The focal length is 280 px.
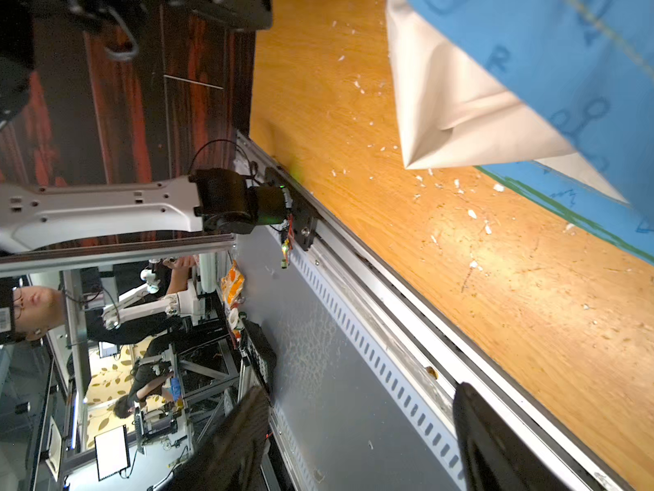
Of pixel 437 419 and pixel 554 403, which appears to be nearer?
pixel 554 403

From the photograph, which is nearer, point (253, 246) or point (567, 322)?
point (567, 322)

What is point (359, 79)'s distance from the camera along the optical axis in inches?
13.22

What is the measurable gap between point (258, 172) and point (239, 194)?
200 mm

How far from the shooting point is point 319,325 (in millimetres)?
471

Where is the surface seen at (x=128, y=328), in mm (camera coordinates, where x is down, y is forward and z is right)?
(385, 1478, -967)

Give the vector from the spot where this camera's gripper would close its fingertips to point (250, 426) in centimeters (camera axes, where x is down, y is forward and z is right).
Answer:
(-0.3, -1.6, -3.0)

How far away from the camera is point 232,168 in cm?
76.1

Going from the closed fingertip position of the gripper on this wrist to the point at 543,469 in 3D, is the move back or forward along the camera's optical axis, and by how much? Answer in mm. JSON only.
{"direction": "back", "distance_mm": 44}

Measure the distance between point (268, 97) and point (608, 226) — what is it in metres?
0.56

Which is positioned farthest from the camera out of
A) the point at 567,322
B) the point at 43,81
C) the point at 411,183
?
the point at 43,81

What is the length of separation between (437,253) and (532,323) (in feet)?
0.32

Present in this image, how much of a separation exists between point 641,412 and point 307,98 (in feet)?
1.57

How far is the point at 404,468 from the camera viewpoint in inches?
13.14

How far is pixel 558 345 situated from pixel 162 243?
837 millimetres

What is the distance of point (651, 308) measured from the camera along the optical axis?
0.471ft

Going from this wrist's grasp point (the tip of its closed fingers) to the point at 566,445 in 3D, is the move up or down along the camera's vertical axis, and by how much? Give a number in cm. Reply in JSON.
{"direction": "down", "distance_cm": 9.0}

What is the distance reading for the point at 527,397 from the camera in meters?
0.21

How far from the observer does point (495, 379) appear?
0.23 m

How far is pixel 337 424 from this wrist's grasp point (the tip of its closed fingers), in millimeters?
428

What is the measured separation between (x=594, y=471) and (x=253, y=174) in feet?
2.12

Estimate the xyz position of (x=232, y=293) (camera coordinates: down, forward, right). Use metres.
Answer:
(0.126, 0.814, -0.262)

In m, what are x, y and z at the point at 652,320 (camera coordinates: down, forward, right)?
(0.042, 0.144, 0.195)

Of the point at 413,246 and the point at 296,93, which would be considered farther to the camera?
the point at 296,93

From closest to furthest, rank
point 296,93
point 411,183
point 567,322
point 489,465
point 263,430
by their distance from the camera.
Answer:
point 489,465 < point 263,430 < point 567,322 < point 411,183 < point 296,93

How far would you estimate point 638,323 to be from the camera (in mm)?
149

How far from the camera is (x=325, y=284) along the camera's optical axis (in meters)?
0.44
